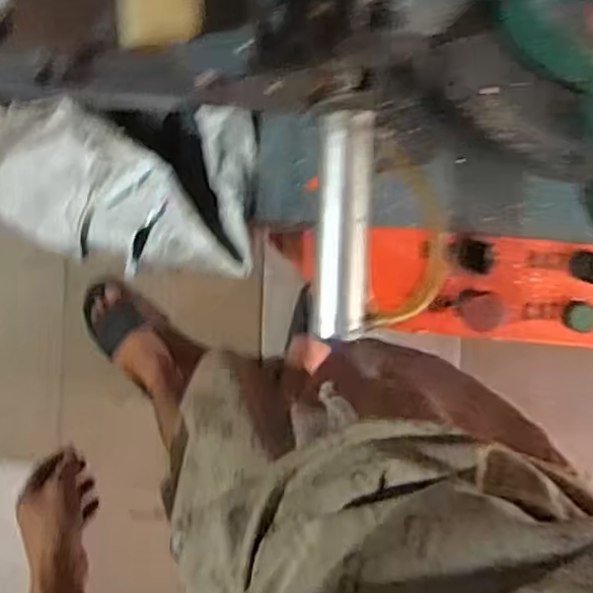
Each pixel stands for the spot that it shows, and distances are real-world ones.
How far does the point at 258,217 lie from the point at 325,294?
1.196 ft

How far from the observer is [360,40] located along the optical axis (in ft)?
1.969

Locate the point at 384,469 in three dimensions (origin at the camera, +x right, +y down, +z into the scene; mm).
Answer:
(54, 120, 544)

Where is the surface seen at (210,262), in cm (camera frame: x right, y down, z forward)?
(-11.5, -4.6, 86.2)

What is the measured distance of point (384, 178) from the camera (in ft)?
2.368

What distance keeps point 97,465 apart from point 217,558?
1.062 metres

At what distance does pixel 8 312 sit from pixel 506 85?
3.849ft

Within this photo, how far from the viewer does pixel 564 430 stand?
186.0 centimetres

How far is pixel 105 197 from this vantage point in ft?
3.082

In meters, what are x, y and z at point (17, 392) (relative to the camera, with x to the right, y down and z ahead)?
(-0.644, 0.223, 1.497)

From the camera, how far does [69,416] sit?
1.516 m

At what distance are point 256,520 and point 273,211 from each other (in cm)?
44.5

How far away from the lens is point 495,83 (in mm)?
668

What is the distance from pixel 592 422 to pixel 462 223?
1237 millimetres

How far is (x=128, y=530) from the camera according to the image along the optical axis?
1.564 meters

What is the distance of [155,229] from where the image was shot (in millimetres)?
901

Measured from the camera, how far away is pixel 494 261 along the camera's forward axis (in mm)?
734
